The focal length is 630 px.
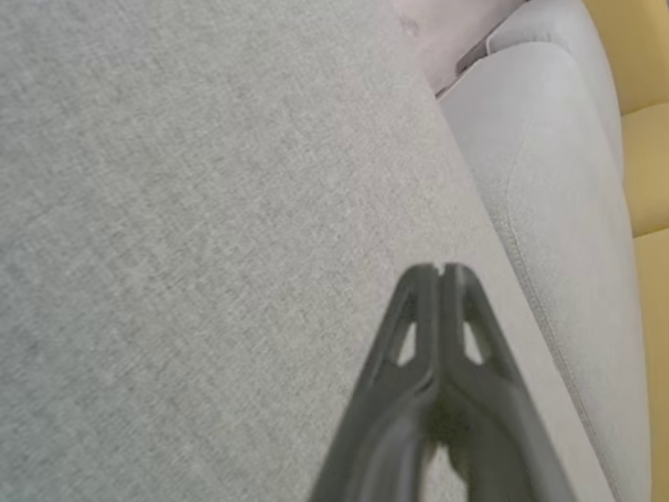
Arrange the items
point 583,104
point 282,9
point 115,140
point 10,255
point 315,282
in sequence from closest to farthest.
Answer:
point 10,255 → point 115,140 → point 315,282 → point 282,9 → point 583,104

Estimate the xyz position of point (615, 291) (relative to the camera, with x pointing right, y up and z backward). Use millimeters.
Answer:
(422, -61, -889)

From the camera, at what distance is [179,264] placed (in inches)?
7.03

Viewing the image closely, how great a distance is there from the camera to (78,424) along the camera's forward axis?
0.479ft

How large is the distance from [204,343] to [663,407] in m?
1.058

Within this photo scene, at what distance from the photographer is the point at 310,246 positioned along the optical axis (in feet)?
0.748

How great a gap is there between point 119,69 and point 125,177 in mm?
32

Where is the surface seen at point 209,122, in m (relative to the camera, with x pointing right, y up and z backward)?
(-0.038, 0.040, -0.203)

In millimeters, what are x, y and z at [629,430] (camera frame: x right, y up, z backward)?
(379, -233, -760)

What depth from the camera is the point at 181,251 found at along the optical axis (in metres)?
0.180

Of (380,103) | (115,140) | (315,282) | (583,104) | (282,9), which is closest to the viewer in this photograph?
(115,140)

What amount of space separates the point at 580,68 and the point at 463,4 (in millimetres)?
723

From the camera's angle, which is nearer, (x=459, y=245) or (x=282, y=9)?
(x=282, y=9)

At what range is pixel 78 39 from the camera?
0.173m

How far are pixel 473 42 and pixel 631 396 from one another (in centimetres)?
152.2

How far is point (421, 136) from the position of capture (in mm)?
356

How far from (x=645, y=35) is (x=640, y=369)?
1.979 metres

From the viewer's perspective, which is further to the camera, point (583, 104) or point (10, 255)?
point (583, 104)

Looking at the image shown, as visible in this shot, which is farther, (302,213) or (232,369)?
(302,213)

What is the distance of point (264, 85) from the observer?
233mm

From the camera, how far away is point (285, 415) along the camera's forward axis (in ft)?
0.641

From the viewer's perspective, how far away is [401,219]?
295mm

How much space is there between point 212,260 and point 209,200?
0.061 ft
